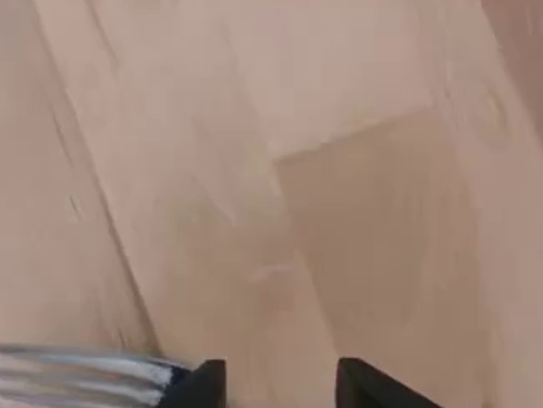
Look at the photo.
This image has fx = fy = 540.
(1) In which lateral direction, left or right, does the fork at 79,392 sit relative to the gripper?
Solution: left
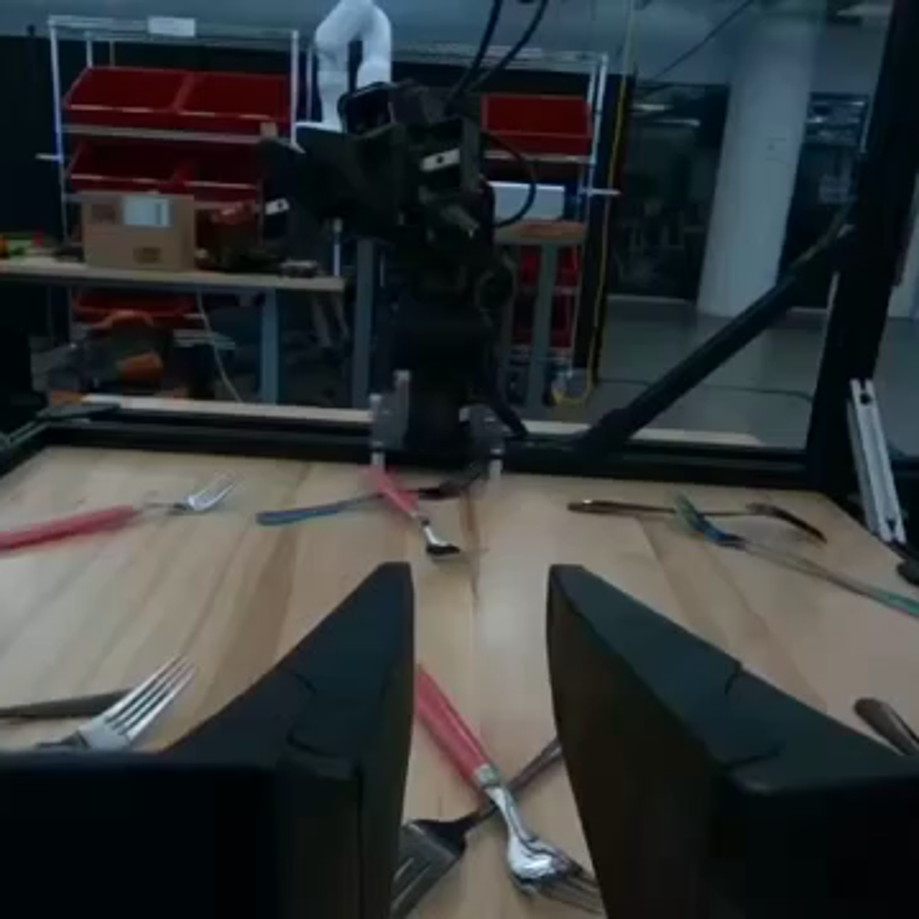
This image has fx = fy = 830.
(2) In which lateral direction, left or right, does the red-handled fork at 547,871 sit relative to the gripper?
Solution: right
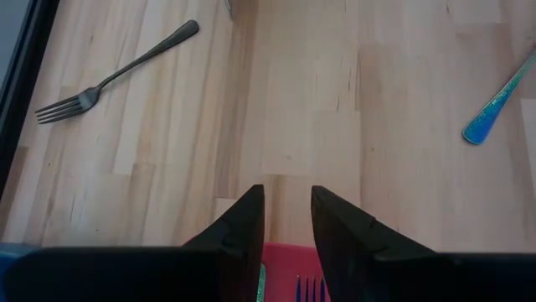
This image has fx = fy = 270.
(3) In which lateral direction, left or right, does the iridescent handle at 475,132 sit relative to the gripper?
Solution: right
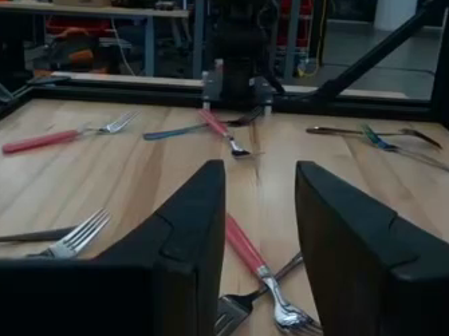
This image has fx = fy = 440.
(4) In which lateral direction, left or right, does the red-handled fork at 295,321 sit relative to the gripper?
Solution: right
